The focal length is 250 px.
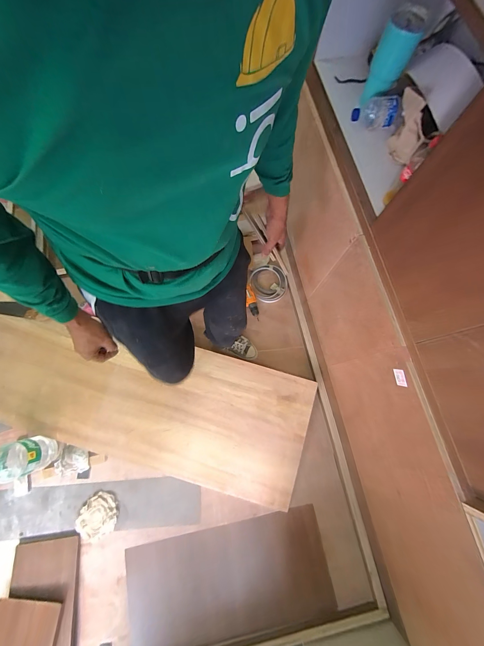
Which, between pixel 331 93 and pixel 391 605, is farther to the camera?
pixel 391 605

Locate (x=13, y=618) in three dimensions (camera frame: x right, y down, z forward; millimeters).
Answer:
(-939, 1212, 1022)

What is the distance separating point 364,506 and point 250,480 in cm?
50.9

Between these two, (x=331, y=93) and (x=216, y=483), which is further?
(x=216, y=483)

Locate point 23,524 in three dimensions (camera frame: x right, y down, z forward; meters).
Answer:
(-1.003, 0.926, 1.143)

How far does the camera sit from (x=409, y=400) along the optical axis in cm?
66.8

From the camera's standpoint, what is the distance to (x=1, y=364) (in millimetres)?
1259

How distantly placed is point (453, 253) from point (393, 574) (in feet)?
4.058

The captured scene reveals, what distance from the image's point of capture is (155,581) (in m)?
1.055

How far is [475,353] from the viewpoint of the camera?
491mm

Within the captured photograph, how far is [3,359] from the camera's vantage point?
1.260 m

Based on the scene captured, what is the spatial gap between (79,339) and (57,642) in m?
1.394

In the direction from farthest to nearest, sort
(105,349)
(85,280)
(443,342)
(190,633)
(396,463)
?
(190,633)
(396,463)
(105,349)
(443,342)
(85,280)

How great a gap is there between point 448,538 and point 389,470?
21.7 cm

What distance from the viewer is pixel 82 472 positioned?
1.186 m

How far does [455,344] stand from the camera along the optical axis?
1.735 ft

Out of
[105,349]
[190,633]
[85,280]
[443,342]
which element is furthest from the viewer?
[190,633]

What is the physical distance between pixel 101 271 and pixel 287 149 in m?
0.427

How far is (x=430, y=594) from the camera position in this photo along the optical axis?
2.475 ft

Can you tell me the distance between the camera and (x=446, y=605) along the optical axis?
0.684m

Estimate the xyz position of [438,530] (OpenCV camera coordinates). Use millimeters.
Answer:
(516, 545, 653)

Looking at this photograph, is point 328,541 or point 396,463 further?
point 328,541

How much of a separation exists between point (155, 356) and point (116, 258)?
0.349 meters
